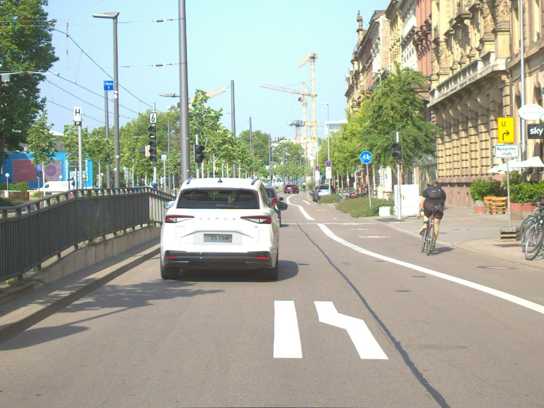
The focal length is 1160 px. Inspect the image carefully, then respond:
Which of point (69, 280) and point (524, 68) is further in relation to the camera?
point (524, 68)

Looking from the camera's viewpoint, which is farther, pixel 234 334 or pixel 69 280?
pixel 69 280

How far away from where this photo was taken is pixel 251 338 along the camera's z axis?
37.6 ft

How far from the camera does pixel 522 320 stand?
1337 centimetres

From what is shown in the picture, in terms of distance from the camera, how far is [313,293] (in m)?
16.3

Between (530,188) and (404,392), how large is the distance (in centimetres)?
3419

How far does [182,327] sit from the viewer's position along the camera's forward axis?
12.3 meters

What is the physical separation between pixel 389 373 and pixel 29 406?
3.02 m

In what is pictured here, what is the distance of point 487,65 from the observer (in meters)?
55.7

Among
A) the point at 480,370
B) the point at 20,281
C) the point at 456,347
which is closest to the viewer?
the point at 480,370

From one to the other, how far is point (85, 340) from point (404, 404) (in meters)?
4.04

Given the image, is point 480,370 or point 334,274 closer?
point 480,370

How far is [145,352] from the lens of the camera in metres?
10.5

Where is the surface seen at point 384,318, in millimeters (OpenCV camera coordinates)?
(1290, 1304, 13356)

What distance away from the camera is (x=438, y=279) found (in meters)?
18.6

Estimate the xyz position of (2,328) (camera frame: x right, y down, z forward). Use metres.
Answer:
(-2.57, 1.18, 11.09)

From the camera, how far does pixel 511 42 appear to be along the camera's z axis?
50.4 meters

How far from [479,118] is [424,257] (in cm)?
4045

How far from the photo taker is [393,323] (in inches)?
508

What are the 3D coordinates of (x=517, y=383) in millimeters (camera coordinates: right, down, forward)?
(1916, 1389, 9088)

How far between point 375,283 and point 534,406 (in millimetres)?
9752

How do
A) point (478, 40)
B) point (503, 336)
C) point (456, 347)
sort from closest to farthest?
point (456, 347) → point (503, 336) → point (478, 40)

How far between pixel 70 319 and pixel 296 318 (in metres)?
2.53
